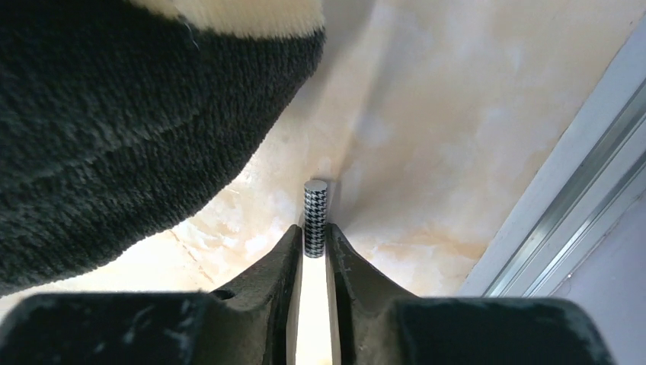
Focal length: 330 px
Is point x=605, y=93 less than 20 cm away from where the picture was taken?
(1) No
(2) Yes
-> (2) Yes
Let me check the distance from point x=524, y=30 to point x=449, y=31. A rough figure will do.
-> 2 cm
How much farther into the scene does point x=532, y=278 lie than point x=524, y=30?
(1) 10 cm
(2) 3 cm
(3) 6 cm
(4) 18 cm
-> (3) 6 cm
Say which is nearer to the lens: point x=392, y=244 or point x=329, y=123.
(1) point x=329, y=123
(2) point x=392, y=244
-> (1) point x=329, y=123
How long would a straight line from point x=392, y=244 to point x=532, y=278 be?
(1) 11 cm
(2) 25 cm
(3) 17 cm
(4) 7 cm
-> (4) 7 cm
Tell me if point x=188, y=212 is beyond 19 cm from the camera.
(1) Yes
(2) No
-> (2) No
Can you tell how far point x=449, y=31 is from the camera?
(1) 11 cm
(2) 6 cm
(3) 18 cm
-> (1) 11 cm
